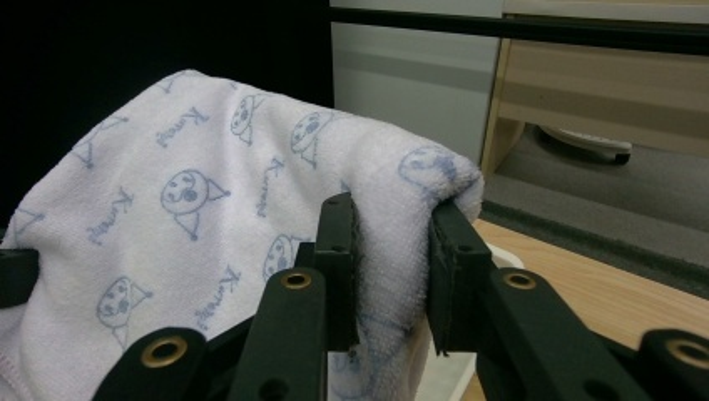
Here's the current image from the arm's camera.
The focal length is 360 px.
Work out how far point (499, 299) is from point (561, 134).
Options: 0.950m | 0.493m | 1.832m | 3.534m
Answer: 1.832m
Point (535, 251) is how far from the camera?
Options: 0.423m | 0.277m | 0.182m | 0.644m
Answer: 0.423m
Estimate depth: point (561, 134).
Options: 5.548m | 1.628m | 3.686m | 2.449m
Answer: 1.628m
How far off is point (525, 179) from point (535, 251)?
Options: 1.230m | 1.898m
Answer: 1.230m
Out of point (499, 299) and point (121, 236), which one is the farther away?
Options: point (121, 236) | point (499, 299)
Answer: point (121, 236)
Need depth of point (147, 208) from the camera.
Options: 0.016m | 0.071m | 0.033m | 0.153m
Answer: 0.153m
